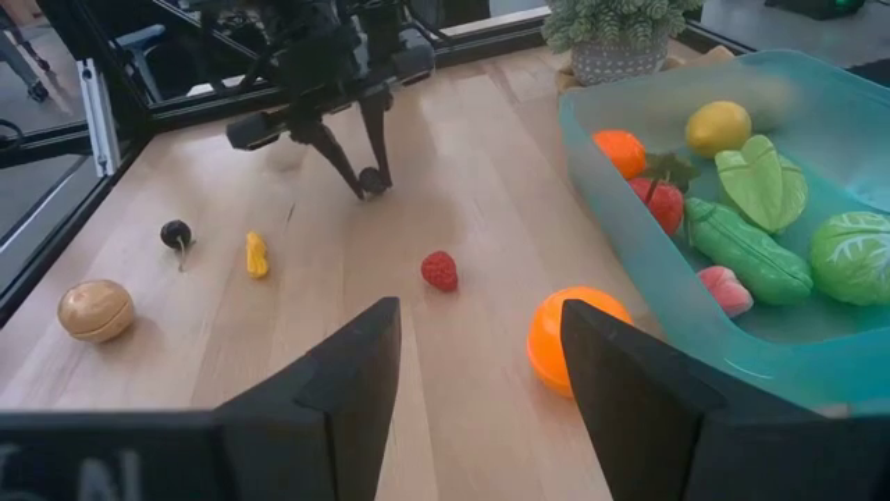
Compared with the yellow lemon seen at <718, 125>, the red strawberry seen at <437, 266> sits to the left in the photo.
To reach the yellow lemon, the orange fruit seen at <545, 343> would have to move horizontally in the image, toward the right.
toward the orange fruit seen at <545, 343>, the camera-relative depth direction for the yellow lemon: closer
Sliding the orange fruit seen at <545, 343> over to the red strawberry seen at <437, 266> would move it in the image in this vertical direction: up.
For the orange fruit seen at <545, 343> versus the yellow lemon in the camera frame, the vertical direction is down.
